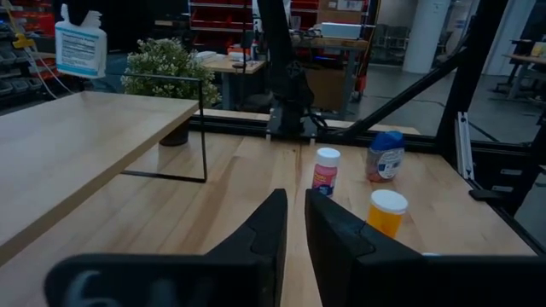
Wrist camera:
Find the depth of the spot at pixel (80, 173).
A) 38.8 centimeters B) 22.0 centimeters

B

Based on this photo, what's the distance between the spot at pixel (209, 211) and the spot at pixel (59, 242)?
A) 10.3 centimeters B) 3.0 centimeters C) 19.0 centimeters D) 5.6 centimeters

C

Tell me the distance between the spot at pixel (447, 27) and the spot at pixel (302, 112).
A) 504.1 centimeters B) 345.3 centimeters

A

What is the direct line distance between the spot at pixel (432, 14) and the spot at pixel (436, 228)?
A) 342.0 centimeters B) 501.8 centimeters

B

